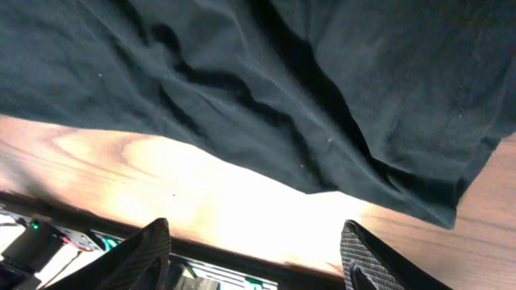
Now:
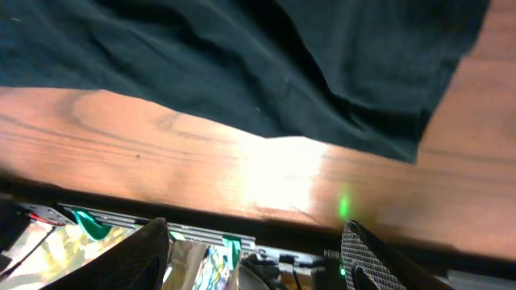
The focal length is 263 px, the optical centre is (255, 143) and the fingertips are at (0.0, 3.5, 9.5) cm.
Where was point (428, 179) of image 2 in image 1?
[459, 243]
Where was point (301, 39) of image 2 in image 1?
[348, 110]
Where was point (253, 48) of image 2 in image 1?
[303, 114]
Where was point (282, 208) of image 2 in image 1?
[307, 256]
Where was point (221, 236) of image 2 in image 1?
[243, 278]
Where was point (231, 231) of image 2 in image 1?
[254, 274]
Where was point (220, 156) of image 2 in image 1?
[255, 203]
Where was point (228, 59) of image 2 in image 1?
[279, 120]
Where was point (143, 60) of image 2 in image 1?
[203, 115]
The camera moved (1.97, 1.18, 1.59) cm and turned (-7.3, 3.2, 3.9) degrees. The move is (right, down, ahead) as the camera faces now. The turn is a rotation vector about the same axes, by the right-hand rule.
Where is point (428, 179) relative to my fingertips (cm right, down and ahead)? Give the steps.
In image 1: (459, 243)
Lens distortion: small, but there's too little parallax to triangulate reliably
Depth ≈ 18.9 cm
Right of the camera ≈ 12.6 cm
Down from the camera ≈ 2.6 cm
Offset = (right, down, depth) − fingertips = (12.6, 2.6, 18.9) − (0.0, 3.5, 9.5) = (12.6, -0.9, 9.4) cm
Is that point where the fingertips would close? no
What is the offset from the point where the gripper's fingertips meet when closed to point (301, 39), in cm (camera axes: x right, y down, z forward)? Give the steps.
In image 1: (348, 110)
Lens distortion: small
Corrected for the turn = (348, 110) rotated by (7.3, -3.2, -3.9) degrees = (330, 70)
Disparity in y = 70 − 39 = 31 px
Pixels from centre = 70 − 143 = -73 px
Depth = (focal length × move down − pixels from centre × move ahead) ÷ disparity = (263 × 1.18 − (-73) × 1.59) ÷ 31 = (310.34 − (-116.07)) ÷ 31 = 426.41 ÷ 31 = 13.8 cm
Right of the camera = (x − centre x) × depth ÷ focal length = (301 − 255) × 13.8 ÷ 263 = 2.4 cm
Down from the camera = (y − centre y) × depth ÷ focal length = (39 − 143) × 13.8 ÷ 263 = -5.5 cm
Offset = (right, down, depth) − fingertips = (2.4, -5.5, 13.8) − (0.0, 3.5, 9.5) = (2.4, -9.0, 4.3) cm
Is that point where the fingertips would close? no
